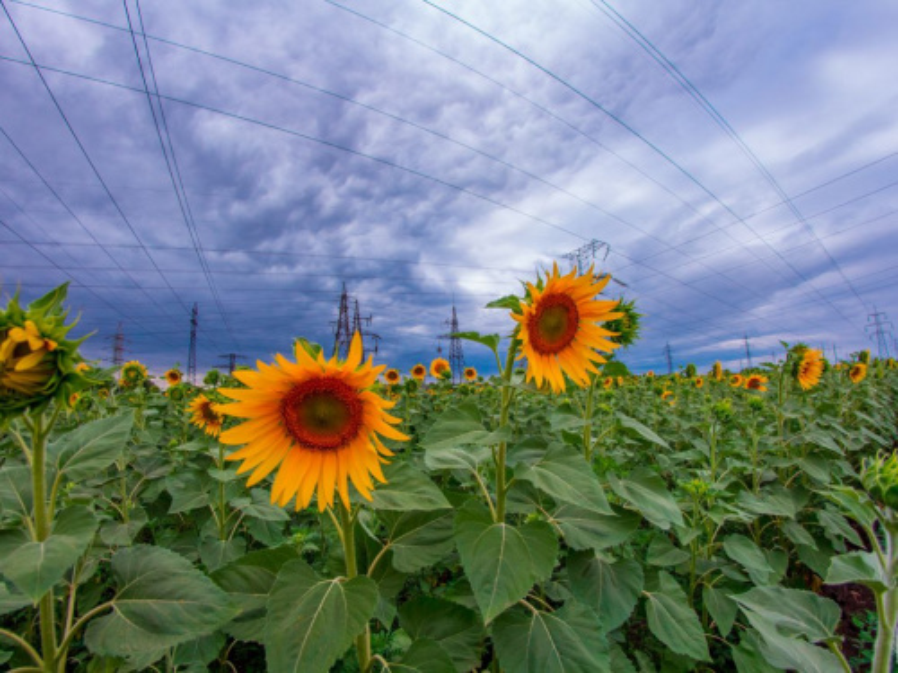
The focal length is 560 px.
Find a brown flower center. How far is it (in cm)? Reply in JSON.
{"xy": [322, 413], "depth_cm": 71.8}
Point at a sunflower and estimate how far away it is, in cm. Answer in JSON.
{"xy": [311, 426], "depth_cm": 71.9}
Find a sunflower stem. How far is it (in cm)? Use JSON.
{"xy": [501, 426], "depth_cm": 77.5}
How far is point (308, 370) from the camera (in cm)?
67.3
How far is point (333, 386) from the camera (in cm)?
69.3
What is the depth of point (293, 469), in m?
0.721
